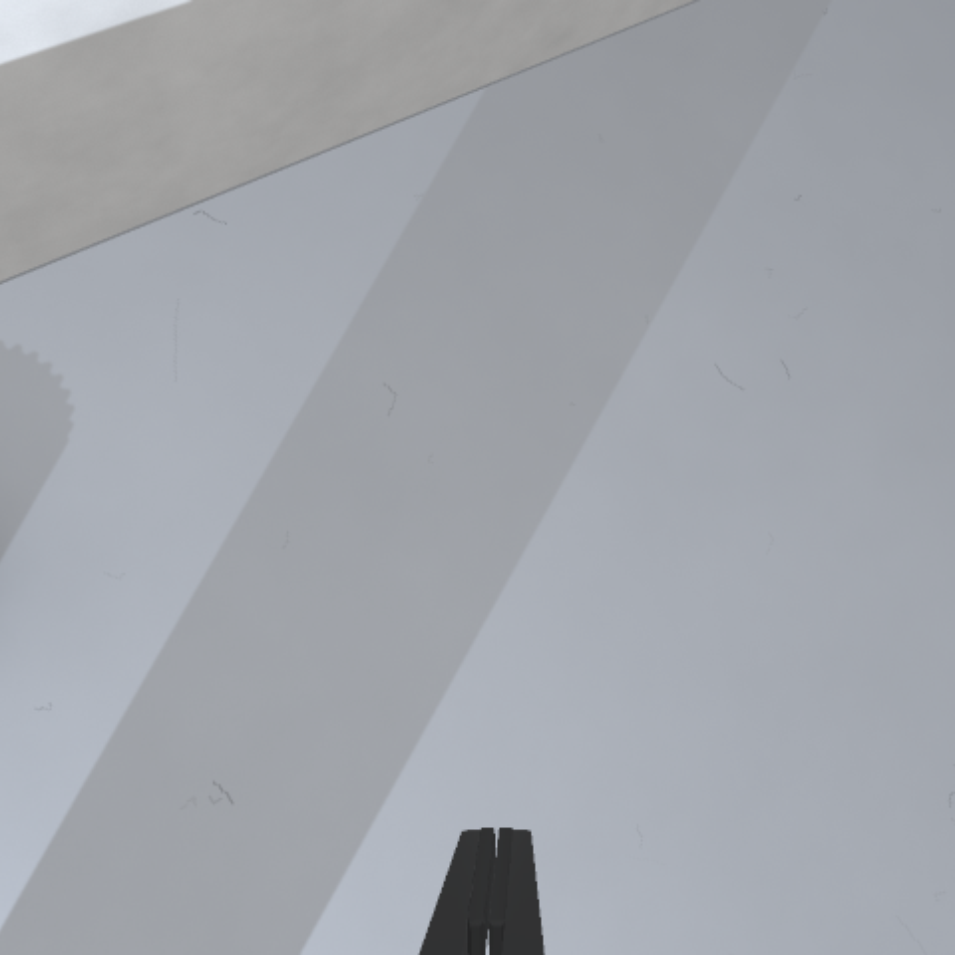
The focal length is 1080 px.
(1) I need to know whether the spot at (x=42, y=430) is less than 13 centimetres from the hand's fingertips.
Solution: no
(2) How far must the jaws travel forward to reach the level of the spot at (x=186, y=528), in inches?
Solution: around 6 inches
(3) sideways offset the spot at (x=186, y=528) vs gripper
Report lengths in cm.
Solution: 10 centimetres to the left
